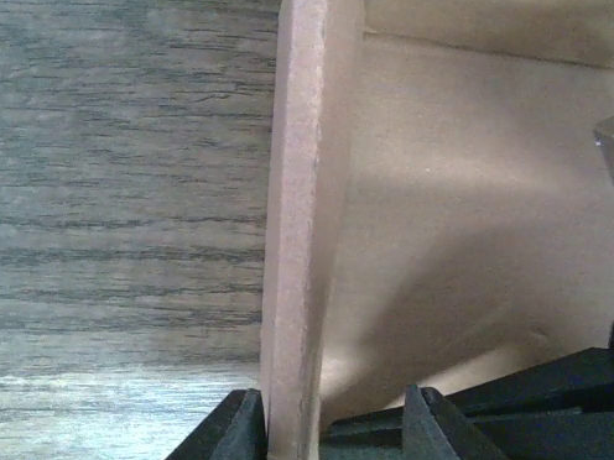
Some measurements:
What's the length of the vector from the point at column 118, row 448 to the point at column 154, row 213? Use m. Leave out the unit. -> 0.07
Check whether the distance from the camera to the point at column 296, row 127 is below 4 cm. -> No.
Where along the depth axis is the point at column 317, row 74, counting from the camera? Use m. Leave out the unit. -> 0.08
